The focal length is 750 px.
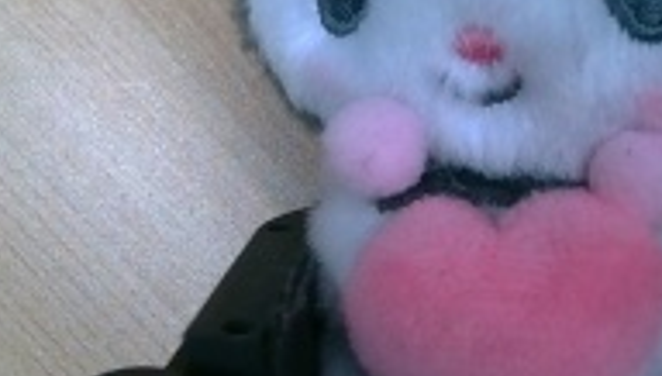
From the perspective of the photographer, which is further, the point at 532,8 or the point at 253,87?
the point at 253,87

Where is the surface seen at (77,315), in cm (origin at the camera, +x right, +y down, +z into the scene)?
(-4.0, 2.1, 12.6)

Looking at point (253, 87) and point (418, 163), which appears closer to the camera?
point (418, 163)

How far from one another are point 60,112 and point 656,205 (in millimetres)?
96

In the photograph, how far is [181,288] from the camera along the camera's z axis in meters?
0.12

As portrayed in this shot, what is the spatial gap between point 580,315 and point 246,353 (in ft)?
0.10

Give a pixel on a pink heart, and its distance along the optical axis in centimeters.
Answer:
[508,319], 6.1 centimeters

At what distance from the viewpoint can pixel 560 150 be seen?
2.72 inches

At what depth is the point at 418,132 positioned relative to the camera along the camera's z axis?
0.07 metres

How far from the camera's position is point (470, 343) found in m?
0.06

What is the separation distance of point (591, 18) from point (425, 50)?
0.02 m

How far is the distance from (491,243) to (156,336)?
0.245 feet

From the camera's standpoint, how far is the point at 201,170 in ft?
0.40

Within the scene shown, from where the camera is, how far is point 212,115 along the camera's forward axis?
0.404 ft

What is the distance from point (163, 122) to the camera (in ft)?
0.41

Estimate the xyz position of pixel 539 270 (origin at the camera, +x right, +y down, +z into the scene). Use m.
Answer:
(0.018, 0.007, 0.062)

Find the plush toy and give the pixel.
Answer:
(518, 219)

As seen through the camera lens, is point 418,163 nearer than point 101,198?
Yes

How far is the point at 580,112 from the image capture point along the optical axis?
6.8 centimetres
